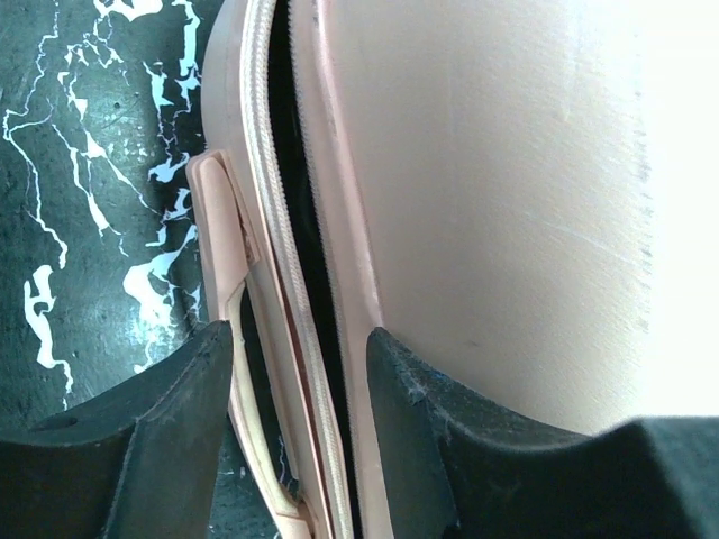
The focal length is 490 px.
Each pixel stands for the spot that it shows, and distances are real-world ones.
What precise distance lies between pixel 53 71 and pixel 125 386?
0.603ft

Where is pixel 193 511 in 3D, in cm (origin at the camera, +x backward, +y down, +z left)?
(-9.6, 5.0, 3.4)

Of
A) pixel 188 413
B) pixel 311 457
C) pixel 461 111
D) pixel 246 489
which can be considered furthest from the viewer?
pixel 246 489

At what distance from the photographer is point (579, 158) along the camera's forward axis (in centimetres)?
10.4

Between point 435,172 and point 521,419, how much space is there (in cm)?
6.1

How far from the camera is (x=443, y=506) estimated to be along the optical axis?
7.0 cm

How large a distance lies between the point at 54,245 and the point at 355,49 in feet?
0.583

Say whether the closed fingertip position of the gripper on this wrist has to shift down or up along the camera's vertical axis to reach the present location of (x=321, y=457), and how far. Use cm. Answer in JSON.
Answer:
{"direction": "down", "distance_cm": 4.9}

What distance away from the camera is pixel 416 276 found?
0.132 meters

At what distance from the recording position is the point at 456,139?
11.4cm

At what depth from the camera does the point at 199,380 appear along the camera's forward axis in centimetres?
9.9

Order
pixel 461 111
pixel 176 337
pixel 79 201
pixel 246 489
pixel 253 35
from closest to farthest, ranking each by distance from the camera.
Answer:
pixel 461 111 → pixel 253 35 → pixel 79 201 → pixel 176 337 → pixel 246 489

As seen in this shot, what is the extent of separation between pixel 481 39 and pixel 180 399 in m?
0.095

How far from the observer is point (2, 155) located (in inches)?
7.81

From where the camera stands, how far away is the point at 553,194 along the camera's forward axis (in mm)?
107

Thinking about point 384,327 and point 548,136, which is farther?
point 384,327

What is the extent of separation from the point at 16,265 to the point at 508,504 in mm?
237

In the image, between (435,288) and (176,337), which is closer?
(435,288)

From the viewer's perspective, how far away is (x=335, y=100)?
12.9 cm

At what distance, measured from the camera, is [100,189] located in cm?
22.2

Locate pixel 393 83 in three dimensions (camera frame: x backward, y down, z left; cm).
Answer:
(-11.9, -4.5, -0.8)

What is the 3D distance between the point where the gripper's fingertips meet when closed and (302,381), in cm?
2.5

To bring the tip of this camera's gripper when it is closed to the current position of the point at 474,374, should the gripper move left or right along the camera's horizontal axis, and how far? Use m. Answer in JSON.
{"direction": "right", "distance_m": 0.048}

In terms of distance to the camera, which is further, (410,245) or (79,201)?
(79,201)

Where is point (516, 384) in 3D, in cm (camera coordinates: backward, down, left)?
(-12.0, 2.8, -3.7)

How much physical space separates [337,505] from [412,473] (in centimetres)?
10.5

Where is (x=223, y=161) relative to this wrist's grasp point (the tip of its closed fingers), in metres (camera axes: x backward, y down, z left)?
(-0.018, -0.057, 0.029)
